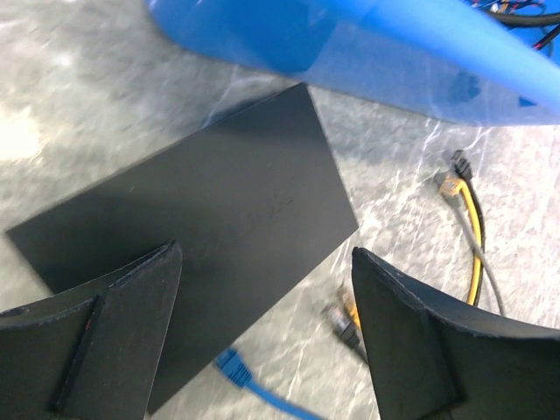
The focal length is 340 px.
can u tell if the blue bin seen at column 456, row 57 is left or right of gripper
Right.

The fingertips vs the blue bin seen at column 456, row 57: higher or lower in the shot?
Lower.

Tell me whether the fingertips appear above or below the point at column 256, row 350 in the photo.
Above.

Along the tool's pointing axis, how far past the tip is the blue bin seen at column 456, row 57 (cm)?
About 2.2 cm.

